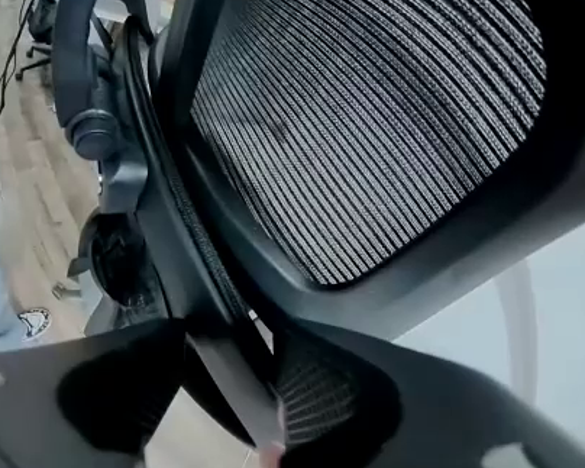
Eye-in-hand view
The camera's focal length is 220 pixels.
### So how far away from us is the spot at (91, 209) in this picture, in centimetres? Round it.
The z-distance from the camera to the spot at (91, 209) is 83 centimetres.

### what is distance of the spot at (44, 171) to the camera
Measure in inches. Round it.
Looking through the camera, the spot at (44, 171) is about 25 inches away.

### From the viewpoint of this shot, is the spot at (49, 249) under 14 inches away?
No.

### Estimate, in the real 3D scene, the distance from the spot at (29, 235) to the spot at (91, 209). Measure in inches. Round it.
From the spot at (29, 235) to the spot at (91, 209) it is 14 inches.

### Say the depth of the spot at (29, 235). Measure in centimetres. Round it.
The spot at (29, 235) is at a depth of 53 centimetres.

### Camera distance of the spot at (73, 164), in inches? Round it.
The estimated depth of the spot at (73, 164) from the camera is 31 inches.

